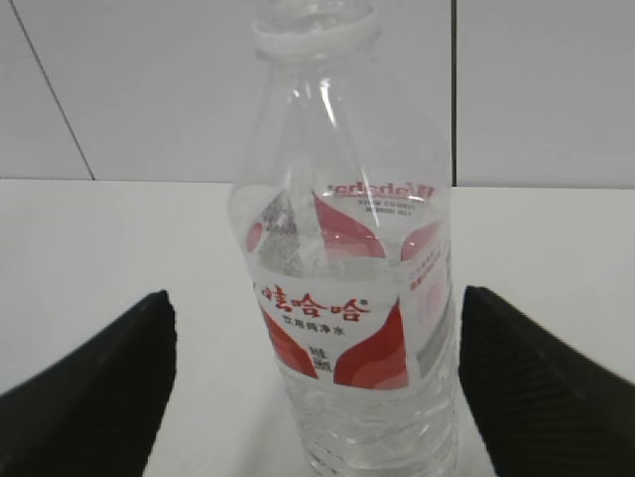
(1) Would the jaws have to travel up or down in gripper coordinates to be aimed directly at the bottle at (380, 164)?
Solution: down
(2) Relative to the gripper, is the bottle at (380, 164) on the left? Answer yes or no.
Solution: no
